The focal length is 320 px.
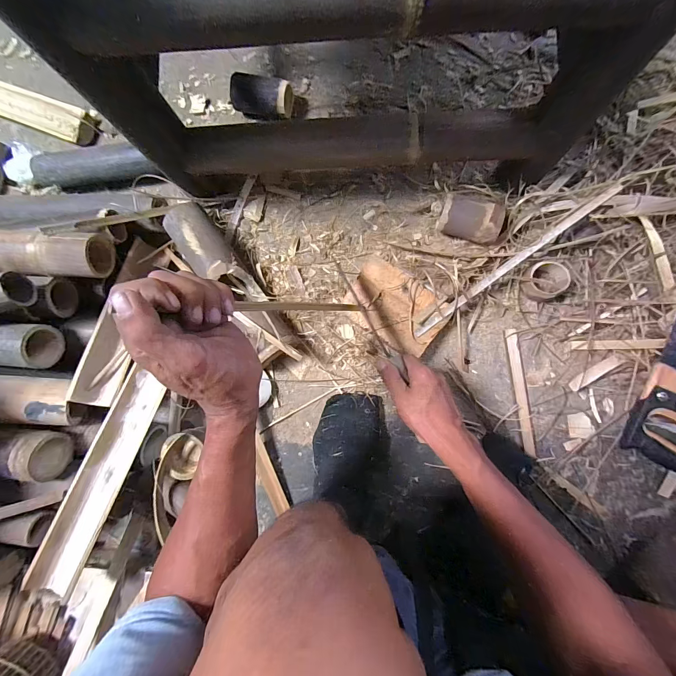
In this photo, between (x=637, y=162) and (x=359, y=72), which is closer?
(x=637, y=162)

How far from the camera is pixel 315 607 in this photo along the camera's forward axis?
135 millimetres

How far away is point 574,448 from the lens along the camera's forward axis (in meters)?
0.516

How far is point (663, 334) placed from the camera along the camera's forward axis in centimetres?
48.1

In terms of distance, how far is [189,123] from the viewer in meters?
0.643

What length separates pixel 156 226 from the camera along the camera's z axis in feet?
1.879

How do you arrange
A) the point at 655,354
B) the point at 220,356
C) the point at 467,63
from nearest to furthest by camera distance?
1. the point at 220,356
2. the point at 655,354
3. the point at 467,63

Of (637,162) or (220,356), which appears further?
(637,162)

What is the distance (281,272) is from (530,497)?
55.9cm

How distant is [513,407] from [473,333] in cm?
13.6

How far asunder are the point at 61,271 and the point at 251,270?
28.2 centimetres

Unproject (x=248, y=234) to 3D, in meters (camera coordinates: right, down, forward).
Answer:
(-0.169, -0.195, 0.614)

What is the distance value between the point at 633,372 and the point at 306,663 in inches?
24.71

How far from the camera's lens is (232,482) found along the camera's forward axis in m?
0.279

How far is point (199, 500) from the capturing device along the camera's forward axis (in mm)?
279

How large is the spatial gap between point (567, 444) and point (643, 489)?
0.414 ft

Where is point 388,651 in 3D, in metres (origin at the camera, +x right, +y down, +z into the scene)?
(0.021, 0.129, 0.134)

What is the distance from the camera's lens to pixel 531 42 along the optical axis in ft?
1.921

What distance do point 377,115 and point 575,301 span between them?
1.570ft

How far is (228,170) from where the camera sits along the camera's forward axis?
55.3 cm

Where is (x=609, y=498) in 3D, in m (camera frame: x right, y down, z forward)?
(0.422, 0.250, 0.506)

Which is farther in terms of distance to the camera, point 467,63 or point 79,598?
point 467,63

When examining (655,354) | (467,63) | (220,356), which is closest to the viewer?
(220,356)
